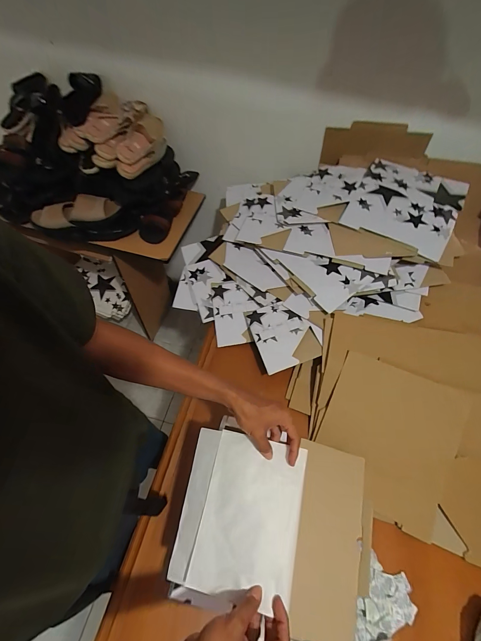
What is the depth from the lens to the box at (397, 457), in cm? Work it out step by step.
Edge pixels: (425, 379), (373, 515)
Actual size across the line of sight ≈ 31.3 cm
Apparent size = sqrt((425 - 373)^2 + (515 - 379)^2) = 146 px
Focal length ≈ 290 px
Distance = focal length * actual size / apparent size = 290 * 31.3 / 146 = 62.2 cm
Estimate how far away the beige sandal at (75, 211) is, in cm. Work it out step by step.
Edge pixels: (32, 223), (120, 206)
Actual size across the line of sight ≈ 30.9 cm
Apparent size = sqrt((120 - 32)^2 + (223 - 206)^2) = 90 px
Distance = focal length * actual size / apparent size = 290 * 30.9 / 90 = 99.6 cm
